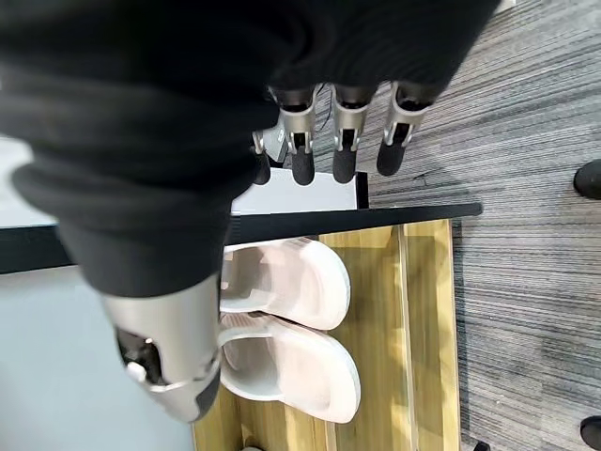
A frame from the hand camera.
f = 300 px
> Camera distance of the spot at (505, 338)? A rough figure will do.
54 cm
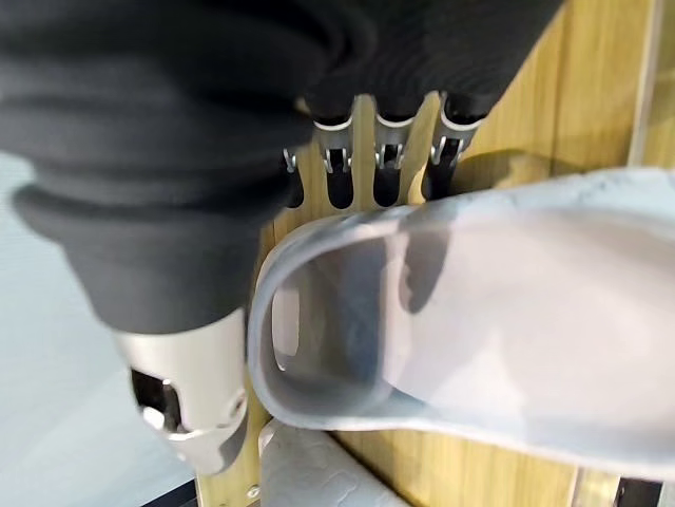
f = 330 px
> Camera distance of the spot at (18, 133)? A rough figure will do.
4 cm
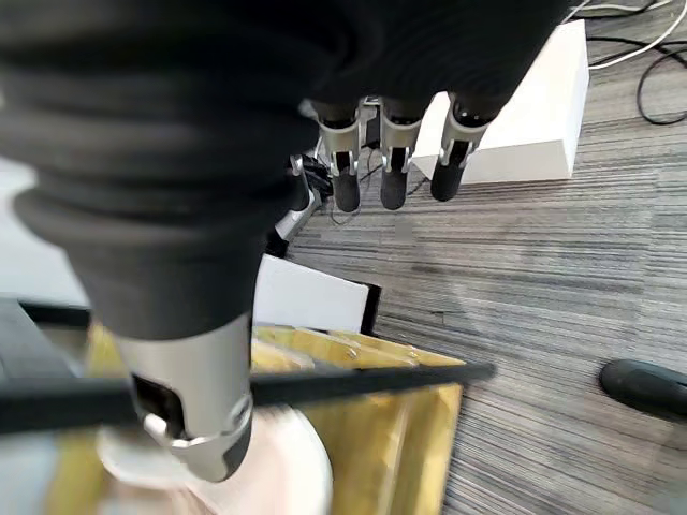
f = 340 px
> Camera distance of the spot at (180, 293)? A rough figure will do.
6 cm
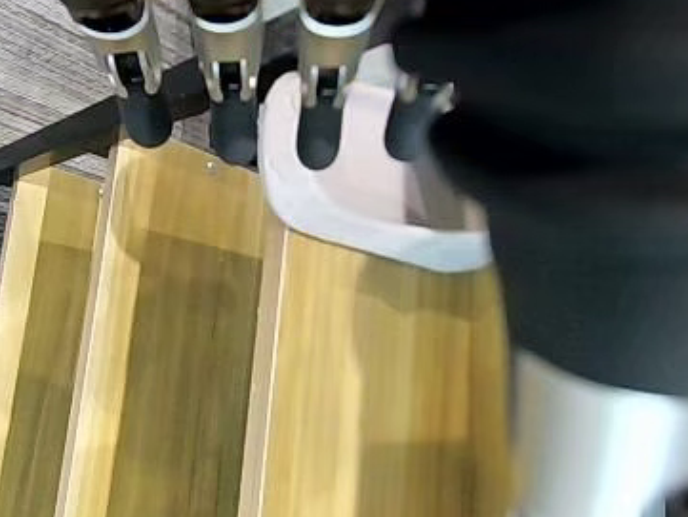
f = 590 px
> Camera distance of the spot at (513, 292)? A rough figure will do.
6 cm
